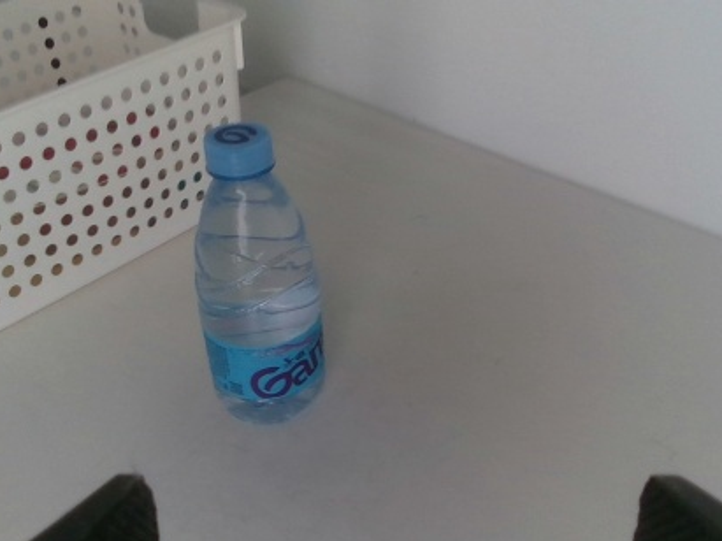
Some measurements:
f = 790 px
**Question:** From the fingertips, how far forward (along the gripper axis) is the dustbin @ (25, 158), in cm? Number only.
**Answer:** 37.5

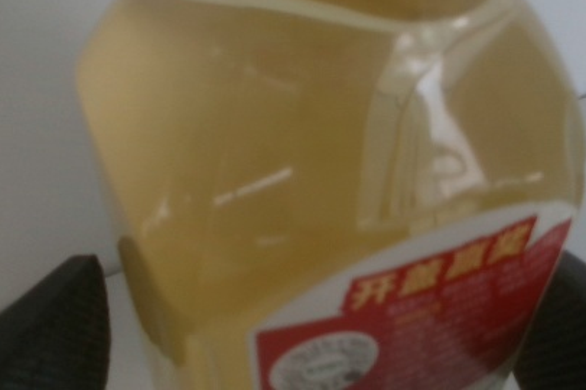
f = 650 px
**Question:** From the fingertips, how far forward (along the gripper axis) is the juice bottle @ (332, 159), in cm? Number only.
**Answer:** 11.6

